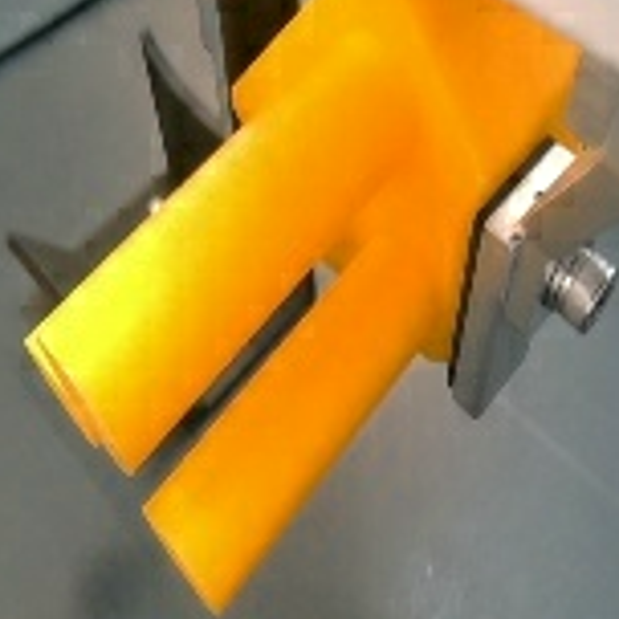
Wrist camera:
depth of the point at x=462, y=547
Give it in mm. About 273mm.
Which one is less deep in the scene, the point at x=10, y=539 or the point at x=311, y=67? The point at x=311, y=67.
The point at x=26, y=384 — depth in mm? About 331mm.
How far off is the point at x=352, y=515 from whoever took this picture in mm? About 284mm.
How far is the point at x=10, y=539 away from the point at x=26, y=384 in mm? About 66mm.
At what distance from the camera does the point at x=95, y=502 appear in mm? About 295mm.
